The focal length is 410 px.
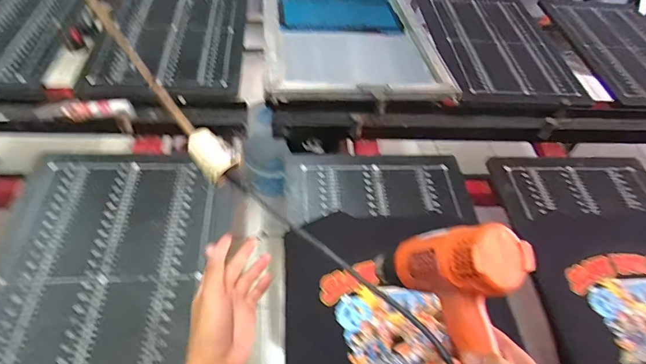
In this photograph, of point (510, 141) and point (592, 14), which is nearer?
point (510, 141)

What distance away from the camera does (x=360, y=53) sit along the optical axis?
4.124ft

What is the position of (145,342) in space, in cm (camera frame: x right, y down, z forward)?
(-28.2, 25.5, 65.6)

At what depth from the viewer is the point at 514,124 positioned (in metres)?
1.042

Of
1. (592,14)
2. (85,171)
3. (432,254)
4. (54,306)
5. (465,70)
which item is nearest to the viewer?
(432,254)

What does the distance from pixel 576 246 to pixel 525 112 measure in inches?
16.53

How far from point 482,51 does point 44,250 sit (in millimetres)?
1250

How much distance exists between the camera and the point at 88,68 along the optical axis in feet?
3.510

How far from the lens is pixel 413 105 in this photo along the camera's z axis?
1.005 m

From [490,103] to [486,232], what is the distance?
2.794ft

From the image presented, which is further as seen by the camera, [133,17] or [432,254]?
[133,17]

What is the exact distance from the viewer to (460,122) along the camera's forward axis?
103.0 centimetres

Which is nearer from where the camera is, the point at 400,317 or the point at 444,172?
the point at 400,317

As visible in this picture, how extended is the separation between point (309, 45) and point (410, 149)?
18.34 inches

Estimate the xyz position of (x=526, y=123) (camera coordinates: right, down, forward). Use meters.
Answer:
(0.528, -0.151, 1.038)

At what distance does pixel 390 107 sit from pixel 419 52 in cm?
29.9

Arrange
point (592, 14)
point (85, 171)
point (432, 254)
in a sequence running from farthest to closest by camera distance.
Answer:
1. point (592, 14)
2. point (85, 171)
3. point (432, 254)

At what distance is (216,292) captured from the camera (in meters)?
0.429

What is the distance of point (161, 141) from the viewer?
941mm

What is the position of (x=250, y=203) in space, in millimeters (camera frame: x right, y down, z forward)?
(-152, 44, 850)

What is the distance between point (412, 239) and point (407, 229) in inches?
14.86

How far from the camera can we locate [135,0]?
132.2 cm

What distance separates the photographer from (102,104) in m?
0.941
